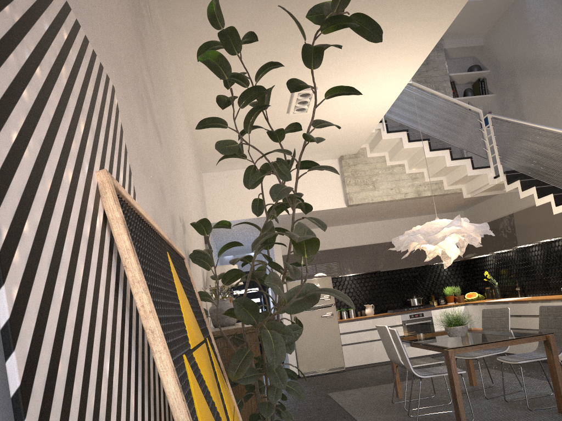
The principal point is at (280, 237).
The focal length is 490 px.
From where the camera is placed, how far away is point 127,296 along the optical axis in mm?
1057

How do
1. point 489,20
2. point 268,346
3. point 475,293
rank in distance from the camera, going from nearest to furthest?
point 268,346
point 489,20
point 475,293

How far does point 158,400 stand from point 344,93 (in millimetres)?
1804

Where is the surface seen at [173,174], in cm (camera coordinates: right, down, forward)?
(-70, -41, 316)

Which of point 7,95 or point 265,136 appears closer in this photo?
point 7,95

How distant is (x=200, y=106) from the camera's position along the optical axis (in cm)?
532

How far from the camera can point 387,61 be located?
4.88m

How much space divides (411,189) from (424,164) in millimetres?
449

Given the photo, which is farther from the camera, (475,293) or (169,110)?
(475,293)

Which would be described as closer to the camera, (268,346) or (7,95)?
(7,95)

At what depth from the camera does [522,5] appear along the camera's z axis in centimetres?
740

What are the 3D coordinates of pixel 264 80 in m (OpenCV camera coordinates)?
(-0.17, -1.59, 4.91)

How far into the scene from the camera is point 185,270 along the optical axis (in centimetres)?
232

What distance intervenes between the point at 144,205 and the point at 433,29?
3607mm

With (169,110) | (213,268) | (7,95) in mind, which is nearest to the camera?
(7,95)

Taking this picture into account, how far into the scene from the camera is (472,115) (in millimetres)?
7154

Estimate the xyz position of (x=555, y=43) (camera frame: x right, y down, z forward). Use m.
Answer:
(3.84, -2.72, 6.81)

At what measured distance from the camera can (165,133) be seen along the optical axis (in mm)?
2961

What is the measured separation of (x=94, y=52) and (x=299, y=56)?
350 centimetres

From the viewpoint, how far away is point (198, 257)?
11.7 feet

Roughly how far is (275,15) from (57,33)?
3.23 meters

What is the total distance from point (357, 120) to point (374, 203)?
1.82 meters

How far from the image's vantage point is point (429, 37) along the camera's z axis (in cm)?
452
